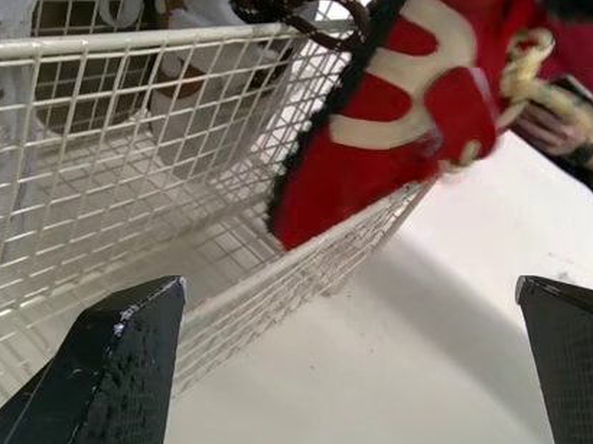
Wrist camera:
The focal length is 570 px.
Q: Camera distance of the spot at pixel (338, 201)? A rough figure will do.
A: 10 inches
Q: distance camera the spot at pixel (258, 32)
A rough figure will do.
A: 7 inches
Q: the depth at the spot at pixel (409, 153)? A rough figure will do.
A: 9 inches
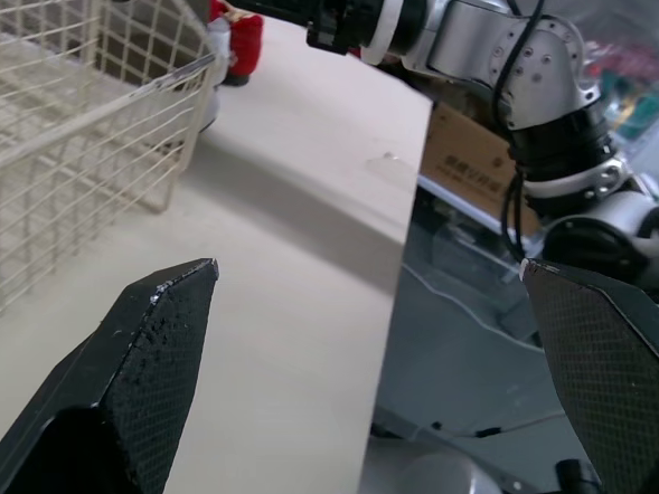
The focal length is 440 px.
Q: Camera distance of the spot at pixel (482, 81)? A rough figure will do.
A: 12 inches
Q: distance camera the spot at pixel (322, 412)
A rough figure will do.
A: 9 inches
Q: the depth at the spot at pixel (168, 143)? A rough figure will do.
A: 10 inches
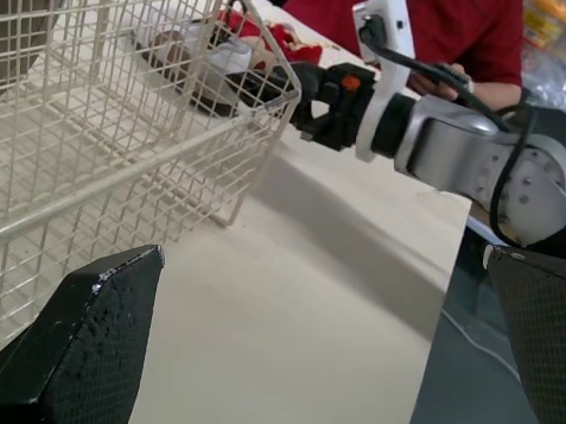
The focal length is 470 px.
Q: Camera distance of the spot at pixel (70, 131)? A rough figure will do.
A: 12 inches
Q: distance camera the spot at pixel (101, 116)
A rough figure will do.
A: 12 inches
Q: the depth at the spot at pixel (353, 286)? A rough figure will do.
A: 13 inches
